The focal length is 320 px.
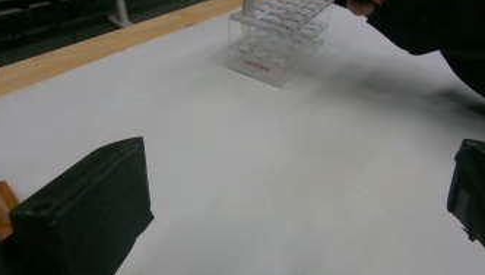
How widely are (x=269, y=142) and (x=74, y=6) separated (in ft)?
6.968

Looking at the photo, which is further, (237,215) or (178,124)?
(178,124)

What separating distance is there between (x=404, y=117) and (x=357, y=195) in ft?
0.478

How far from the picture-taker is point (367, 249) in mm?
241

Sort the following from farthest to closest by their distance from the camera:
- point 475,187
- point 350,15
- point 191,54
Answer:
1. point 350,15
2. point 191,54
3. point 475,187

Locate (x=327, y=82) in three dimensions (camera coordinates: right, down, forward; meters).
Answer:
(0.114, -0.073, 0.417)

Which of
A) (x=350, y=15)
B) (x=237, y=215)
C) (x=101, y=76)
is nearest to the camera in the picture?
(x=237, y=215)

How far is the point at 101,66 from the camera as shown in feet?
1.366

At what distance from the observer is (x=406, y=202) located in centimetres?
27.5

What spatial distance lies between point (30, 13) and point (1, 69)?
5.938ft

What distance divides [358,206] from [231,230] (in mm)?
113

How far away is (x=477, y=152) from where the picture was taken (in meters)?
0.074

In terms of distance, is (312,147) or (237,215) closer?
(237,215)

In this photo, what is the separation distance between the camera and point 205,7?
0.621 metres

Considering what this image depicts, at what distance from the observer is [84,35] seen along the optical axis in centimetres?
173.6

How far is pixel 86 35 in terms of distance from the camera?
5.701 ft

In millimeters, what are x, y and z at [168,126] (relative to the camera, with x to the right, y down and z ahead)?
(-76, -11, 340)

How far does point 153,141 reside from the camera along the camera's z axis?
12.73 inches

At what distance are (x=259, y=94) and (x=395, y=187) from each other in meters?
0.189

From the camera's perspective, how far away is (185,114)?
1.166ft

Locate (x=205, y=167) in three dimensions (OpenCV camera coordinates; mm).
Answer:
(-34, 28, 301)

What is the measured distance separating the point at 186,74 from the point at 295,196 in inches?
8.88

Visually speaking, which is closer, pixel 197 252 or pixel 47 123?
pixel 197 252
